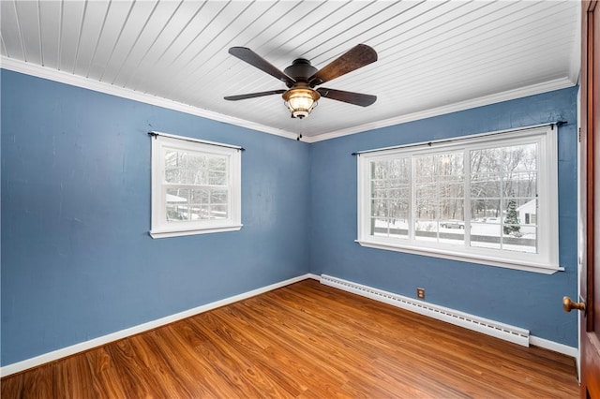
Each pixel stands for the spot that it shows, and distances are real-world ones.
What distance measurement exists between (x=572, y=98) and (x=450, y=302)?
222cm

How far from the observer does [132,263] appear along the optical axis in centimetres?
260

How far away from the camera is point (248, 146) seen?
360 cm

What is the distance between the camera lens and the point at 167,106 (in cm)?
282

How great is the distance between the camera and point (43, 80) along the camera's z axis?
213cm

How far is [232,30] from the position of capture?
64.6 inches

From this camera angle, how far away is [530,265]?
94.7 inches

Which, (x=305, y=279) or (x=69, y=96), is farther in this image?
(x=305, y=279)

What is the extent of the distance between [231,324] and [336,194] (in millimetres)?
2305

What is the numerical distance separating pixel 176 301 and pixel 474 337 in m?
3.11

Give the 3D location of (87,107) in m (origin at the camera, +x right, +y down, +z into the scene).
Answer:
(-1.91, -0.83, 2.34)

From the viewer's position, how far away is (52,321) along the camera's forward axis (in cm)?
218

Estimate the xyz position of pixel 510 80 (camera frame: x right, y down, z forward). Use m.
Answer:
(1.85, -1.05, 2.29)

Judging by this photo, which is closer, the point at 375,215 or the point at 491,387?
the point at 491,387

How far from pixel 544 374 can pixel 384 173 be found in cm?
244

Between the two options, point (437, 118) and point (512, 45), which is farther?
point (437, 118)

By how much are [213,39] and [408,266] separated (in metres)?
3.09

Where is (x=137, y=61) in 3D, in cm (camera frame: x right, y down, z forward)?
(-127, -108, 203)

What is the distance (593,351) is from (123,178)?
322 cm

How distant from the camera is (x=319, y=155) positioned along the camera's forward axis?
429cm

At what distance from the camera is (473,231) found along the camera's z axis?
9.29ft

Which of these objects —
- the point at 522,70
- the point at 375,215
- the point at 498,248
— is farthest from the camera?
the point at 375,215

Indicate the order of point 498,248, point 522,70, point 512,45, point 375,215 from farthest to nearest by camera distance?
point 375,215, point 498,248, point 522,70, point 512,45
